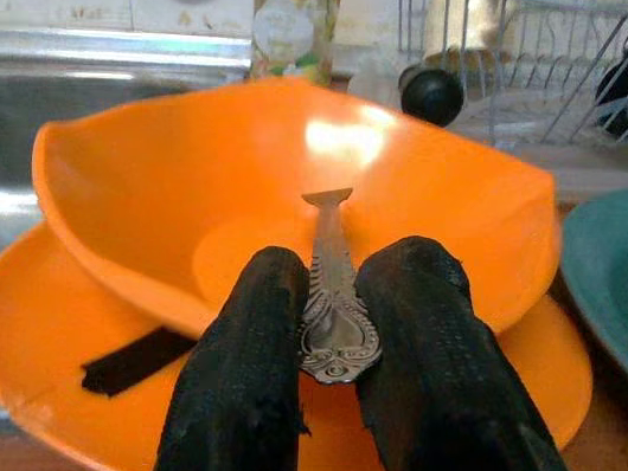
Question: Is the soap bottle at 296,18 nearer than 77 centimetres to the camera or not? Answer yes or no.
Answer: Yes.

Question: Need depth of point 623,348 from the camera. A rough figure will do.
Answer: About 17 centimetres.

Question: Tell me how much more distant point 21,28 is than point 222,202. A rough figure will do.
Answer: About 28 centimetres.

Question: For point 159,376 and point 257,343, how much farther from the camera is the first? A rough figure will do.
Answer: About 10 centimetres.

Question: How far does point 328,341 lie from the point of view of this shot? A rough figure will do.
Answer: About 9 centimetres.

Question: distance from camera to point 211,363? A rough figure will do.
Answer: About 7 centimetres.

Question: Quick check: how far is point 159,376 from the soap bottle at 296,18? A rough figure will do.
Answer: About 35 centimetres.

